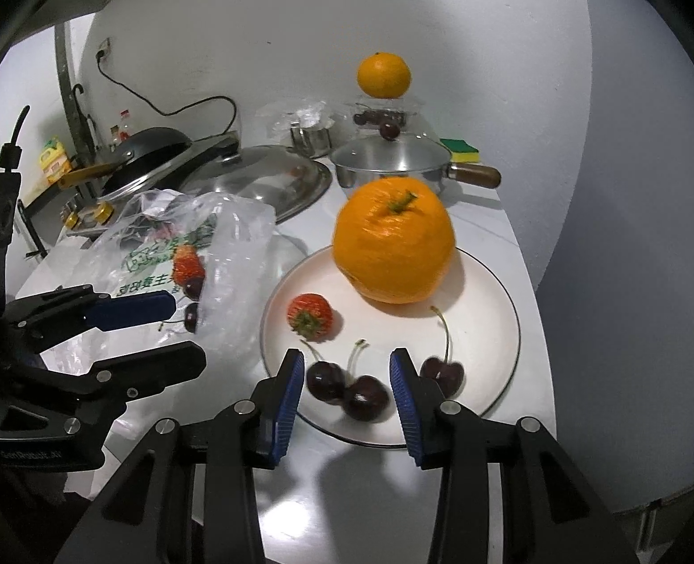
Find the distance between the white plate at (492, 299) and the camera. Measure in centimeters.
That's 19.5 cm.
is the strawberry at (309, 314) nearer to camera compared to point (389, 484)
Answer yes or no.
no
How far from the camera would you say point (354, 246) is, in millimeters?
Looks like 175 mm.
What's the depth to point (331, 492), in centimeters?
13.2 cm from the camera.
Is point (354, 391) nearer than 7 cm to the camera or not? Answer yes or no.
no
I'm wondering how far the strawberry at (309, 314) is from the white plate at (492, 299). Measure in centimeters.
Close to 14.2 cm.
